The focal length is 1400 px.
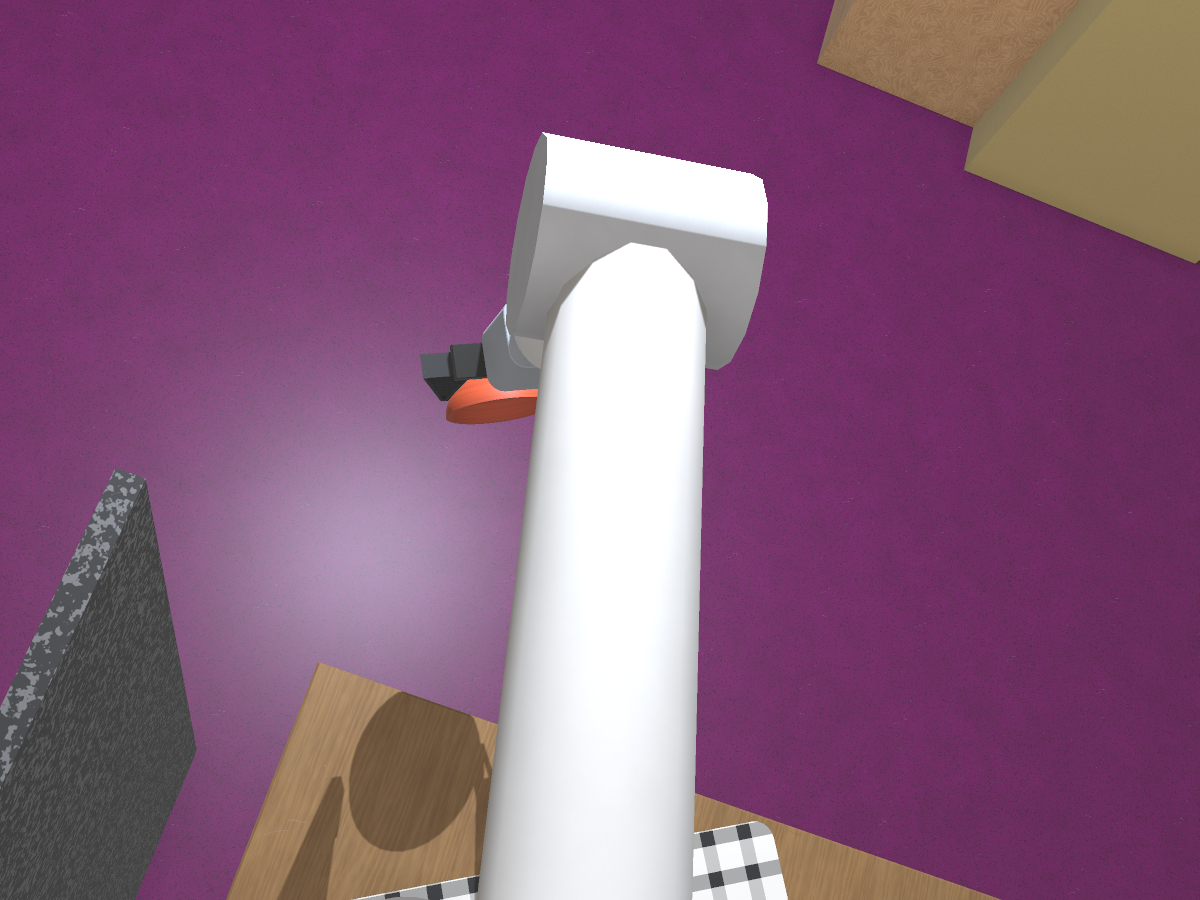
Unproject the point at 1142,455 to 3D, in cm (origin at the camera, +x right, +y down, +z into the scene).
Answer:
(93.3, 0.9, 240.9)

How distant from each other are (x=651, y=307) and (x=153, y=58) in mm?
1807

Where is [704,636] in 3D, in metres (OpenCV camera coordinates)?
(0.157, 0.280, 2.105)

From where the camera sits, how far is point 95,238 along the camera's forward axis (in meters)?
2.105

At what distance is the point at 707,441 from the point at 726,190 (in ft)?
4.932

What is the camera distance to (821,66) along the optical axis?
2.549 m

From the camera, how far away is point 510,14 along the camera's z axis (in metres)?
2.429

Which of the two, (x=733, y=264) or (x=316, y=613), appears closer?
(x=733, y=264)

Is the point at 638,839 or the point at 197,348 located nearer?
the point at 638,839

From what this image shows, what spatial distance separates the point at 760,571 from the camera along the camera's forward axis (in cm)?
216.4

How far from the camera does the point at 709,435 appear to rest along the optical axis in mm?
2228

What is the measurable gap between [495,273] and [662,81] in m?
0.503

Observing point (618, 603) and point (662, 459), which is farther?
point (662, 459)

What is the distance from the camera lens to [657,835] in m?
0.525

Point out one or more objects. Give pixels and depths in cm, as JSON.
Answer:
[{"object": "bowl", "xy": [492, 409], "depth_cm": 107.6}]

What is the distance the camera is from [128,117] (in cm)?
218.9

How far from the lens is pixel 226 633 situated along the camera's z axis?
1.943 metres

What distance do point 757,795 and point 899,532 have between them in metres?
0.493
